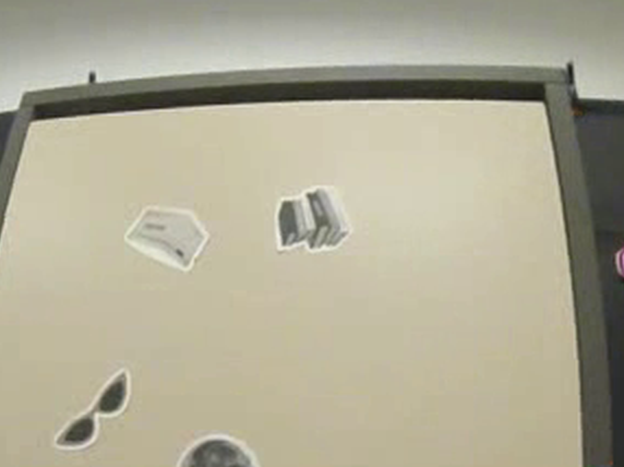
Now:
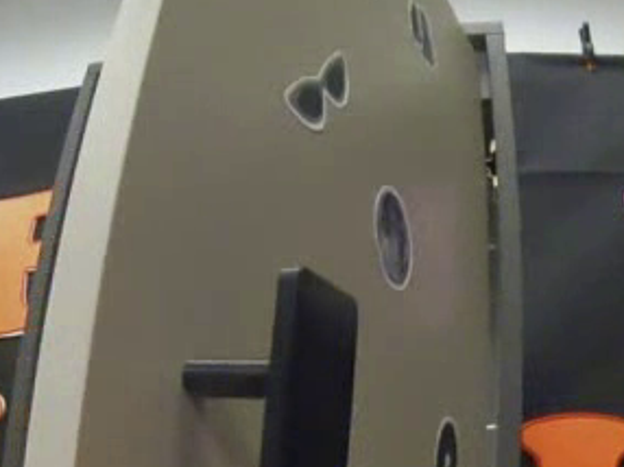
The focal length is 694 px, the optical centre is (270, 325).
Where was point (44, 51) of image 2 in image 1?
out of view
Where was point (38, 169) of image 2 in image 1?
out of view
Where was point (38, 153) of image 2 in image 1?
out of view
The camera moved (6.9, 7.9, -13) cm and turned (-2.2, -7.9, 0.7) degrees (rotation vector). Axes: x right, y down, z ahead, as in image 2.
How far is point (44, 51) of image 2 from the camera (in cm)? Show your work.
In image 1: out of view, so can't triangulate
Estimated depth ≈ 189.1 cm
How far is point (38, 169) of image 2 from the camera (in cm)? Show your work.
In image 1: out of view, so can't triangulate
Estimated depth ≈ 110.3 cm
